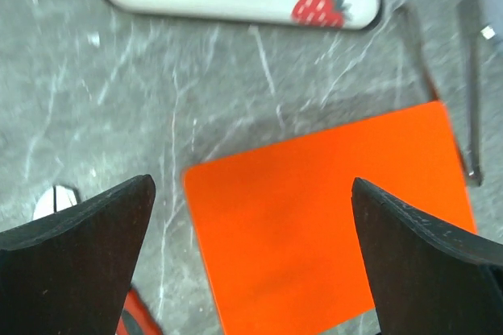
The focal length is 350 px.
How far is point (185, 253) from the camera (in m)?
0.39
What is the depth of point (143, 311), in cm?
36.2
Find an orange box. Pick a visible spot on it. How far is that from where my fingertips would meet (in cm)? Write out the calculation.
Where the fingertips would meet: pixel (250, 184), depth ≈ 14.9 cm
Orange box: pixel (328, 215), depth ≈ 36.0 cm
Forward = object depth − fingertip depth = 36.0 − 14.9 = 21.1 cm
Right of the fingertips ≈ 7.2 cm
Down from the fingertips ≈ 5.7 cm
Distance = √(forward² + right² + down²) = √(21.1² + 7.2² + 5.7²) = 23.0 cm
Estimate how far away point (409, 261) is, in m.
0.09
